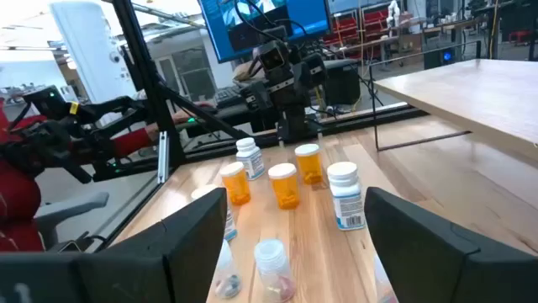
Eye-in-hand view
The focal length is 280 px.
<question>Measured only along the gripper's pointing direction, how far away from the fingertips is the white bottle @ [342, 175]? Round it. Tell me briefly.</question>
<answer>22 cm in the pointing direction.</answer>
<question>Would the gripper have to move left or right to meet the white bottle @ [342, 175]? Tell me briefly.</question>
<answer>Hmm, right.</answer>
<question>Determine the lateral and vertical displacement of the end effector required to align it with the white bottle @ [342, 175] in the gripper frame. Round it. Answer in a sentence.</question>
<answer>Move the gripper 8 cm right and 9 cm down.</answer>
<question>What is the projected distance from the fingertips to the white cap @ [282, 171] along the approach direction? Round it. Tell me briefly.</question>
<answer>30 cm.</answer>
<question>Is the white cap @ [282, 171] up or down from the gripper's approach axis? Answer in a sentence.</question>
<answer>In the end effector's frame, the vertical direction toward the white cap @ [282, 171] is down.</answer>
